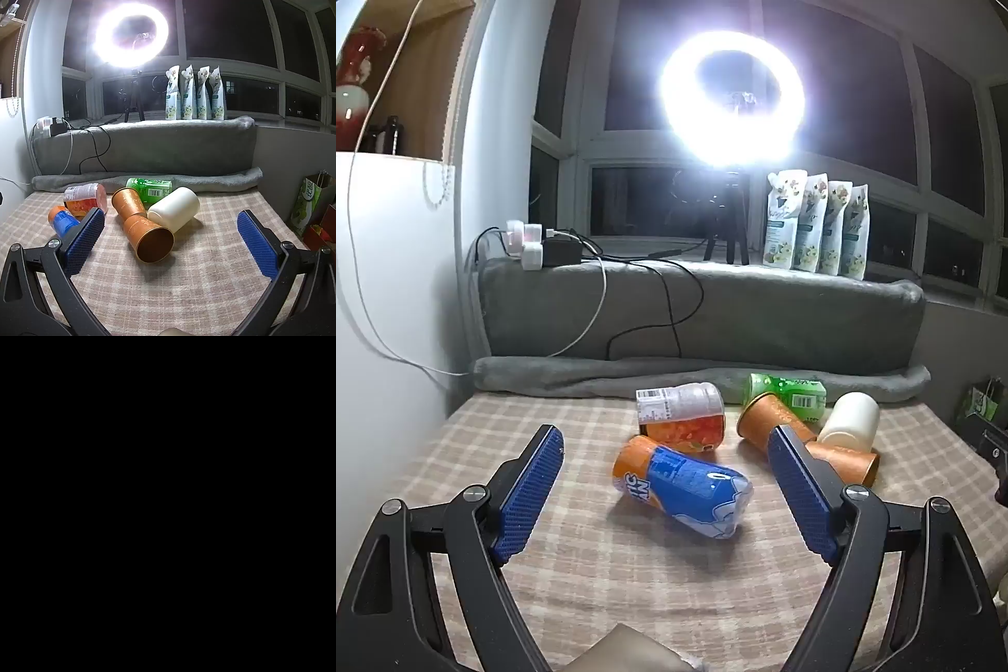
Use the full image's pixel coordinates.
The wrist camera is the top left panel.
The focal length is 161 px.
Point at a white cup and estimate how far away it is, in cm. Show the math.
Pixel: (175, 208)
Endpoints: (163, 197), (186, 223)
Apparent size = √((186 - 163)² + (223 - 197)²) = 35 px
True size ≈ 7.0 cm
Distance from the camera = focal length × true size / apparent size = 161 × 7.0 / 35 = 32.2 cm
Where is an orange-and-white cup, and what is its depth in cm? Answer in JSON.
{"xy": [84, 199], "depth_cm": 33.2}
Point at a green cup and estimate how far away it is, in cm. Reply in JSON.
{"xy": [151, 189], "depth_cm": 40.3}
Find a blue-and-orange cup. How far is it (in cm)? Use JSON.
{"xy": [63, 222], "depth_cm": 25.1}
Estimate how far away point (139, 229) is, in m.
0.249
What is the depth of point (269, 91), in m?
1.105
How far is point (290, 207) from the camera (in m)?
0.559
